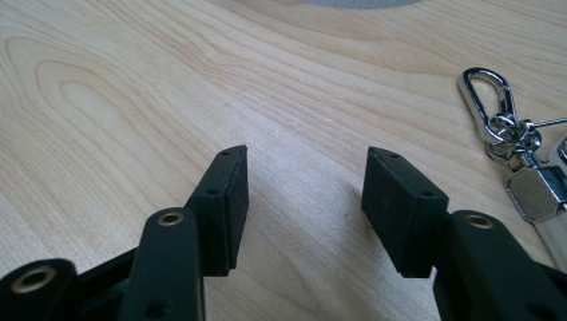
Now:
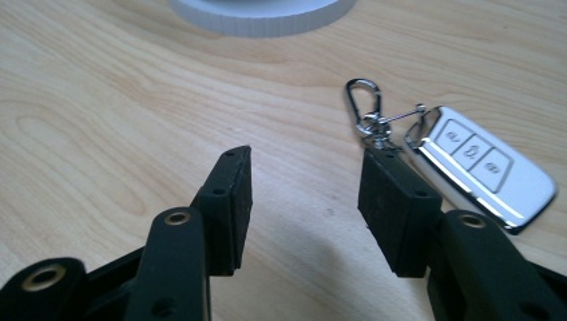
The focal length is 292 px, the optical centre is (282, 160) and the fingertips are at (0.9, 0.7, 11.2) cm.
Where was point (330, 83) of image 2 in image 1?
[439, 71]
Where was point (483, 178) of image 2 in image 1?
out of view
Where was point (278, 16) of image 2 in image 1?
out of view
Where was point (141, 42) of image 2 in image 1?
[203, 3]
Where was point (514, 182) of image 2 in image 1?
out of view
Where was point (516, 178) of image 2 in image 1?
out of view
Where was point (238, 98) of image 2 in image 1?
[325, 80]
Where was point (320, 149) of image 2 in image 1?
[434, 155]
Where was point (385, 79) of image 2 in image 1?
[510, 71]
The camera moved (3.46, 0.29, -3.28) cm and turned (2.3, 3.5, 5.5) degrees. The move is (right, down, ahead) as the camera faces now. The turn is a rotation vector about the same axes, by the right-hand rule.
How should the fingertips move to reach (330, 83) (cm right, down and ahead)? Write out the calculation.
Same point in image 1: (439, 71)
Lens distortion: small
Without the rotation = (439, 71) rotated by (-2.3, -3.5, -5.5) degrees = (407, 73)
Disparity in x = 407 - 330 = 77 px
Pixels from centre = 407 - 282 = 125 px
Depth = (focal length * move right - pixels from centre * move ahead) / disparity = (292 * 3.46 - 125 * (-3.28)) / 77 = (1010.32 - (-410)) / 77 = 1420.32 / 77 = 18.4 cm
Right of the camera = (x - centre x) * depth / focal length = (330 - 282) * 18.4 / 292 = 3.0 cm
Down from the camera = (y - centre y) * depth / focal length = (83 - 160) * 18.4 / 292 = -4.9 cm
From the fingertips = (right, down, depth) - fingertips = (3.0, -4.9, 18.4) - (0.9, 0.7, 11.2) = (2.1, -5.6, 7.2) cm
Is that point where the fingertips would close? no
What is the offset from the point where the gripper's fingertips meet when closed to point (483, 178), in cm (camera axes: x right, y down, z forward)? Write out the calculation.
Same point in image 1: out of view, so can't triangulate
Depth by eye ~ 13.1 cm
Right of the camera = (x - centre x) * depth / focal length = (483 - 282) * 13.1 / 292 = 9.0 cm
Down from the camera = (y - centre y) * depth / focal length = (178 - 160) * 13.1 / 292 = 0.8 cm
From the fingertips = (right, down, depth) - fingertips = (9.0, 0.8, 13.1) - (0.9, 0.7, 11.2) = (8.1, 0.1, 1.9) cm
Is that point where the fingertips would close? no
